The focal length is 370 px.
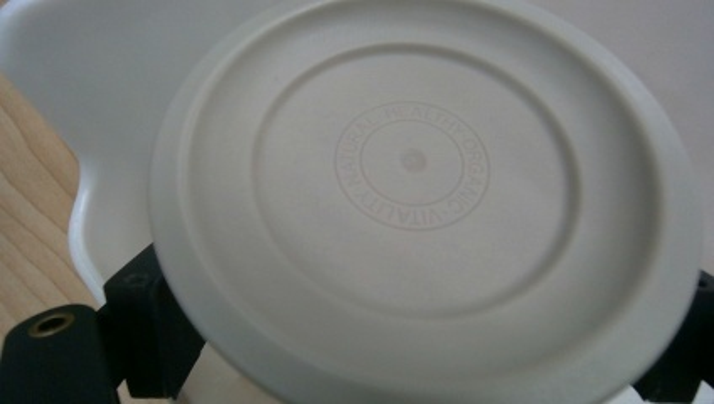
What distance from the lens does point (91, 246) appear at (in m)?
0.090

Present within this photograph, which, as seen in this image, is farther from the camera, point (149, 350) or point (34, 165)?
point (34, 165)

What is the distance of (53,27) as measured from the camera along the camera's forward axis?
2.96 inches

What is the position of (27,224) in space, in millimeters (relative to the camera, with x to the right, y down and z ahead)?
(-133, 9, 147)

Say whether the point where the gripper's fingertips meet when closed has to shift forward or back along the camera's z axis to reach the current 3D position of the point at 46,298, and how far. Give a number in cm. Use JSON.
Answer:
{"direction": "forward", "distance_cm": 2.1}

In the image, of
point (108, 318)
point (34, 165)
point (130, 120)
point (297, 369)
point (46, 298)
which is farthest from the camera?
point (34, 165)

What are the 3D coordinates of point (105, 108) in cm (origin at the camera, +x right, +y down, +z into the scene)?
(-6.2, -2.3, 9.0)

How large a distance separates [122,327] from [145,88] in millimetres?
61

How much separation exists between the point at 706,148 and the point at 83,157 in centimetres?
16.8

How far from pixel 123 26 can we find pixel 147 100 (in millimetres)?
19

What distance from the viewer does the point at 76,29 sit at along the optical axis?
3.10 inches

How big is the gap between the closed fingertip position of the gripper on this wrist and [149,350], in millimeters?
68

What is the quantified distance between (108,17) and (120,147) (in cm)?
3.2

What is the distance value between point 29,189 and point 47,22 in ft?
0.381

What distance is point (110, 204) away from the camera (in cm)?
10.0

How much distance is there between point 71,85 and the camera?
82 millimetres

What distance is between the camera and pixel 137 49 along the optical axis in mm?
90

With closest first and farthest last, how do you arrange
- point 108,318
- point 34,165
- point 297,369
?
point 297,369 < point 108,318 < point 34,165

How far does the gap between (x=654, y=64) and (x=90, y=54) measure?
0.144 meters

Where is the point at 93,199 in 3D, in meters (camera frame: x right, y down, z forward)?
(-0.069, -0.001, 0.095)

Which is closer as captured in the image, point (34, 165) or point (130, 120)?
point (130, 120)

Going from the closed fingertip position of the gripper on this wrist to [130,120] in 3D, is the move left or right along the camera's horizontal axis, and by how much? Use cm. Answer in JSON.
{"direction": "left", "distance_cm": 6.9}

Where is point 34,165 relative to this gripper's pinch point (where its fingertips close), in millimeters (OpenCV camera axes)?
(-152, -22, 49)

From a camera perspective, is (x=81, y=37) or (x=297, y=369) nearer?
(x=297, y=369)

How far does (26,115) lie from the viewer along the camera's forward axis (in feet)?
0.575

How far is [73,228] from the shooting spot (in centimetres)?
9.0

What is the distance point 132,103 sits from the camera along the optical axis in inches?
3.74
